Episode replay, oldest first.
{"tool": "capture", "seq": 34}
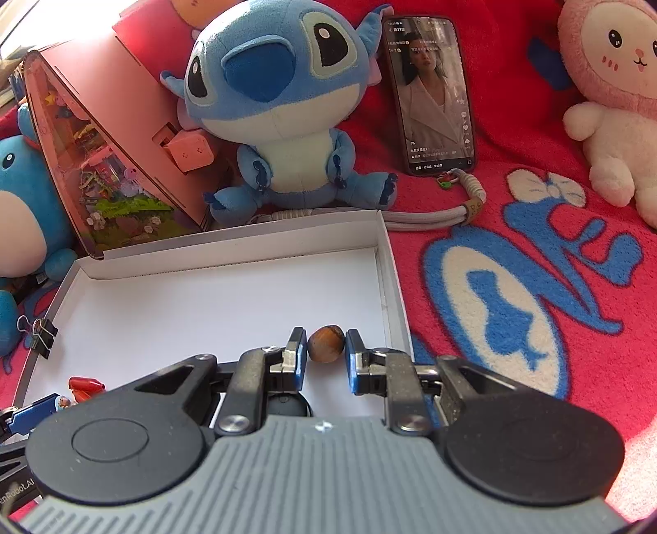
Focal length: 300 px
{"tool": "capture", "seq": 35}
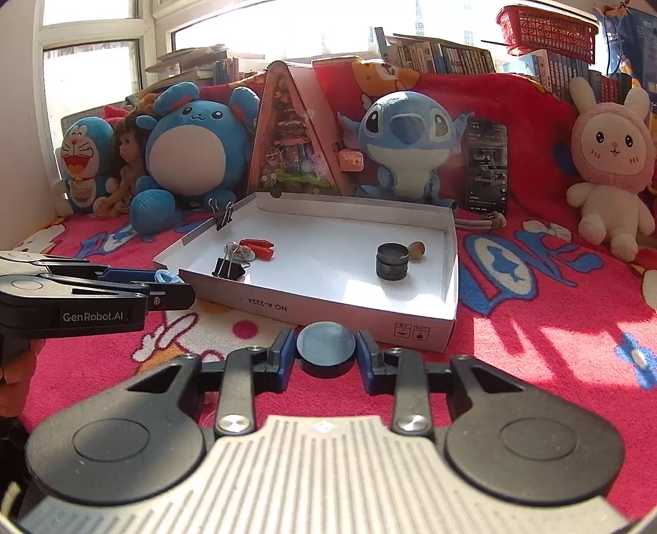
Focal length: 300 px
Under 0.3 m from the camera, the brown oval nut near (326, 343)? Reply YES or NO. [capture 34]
YES.
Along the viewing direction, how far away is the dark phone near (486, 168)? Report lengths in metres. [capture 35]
0.441
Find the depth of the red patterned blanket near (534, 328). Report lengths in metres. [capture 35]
0.223
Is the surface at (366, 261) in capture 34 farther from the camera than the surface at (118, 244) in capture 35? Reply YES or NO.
NO.
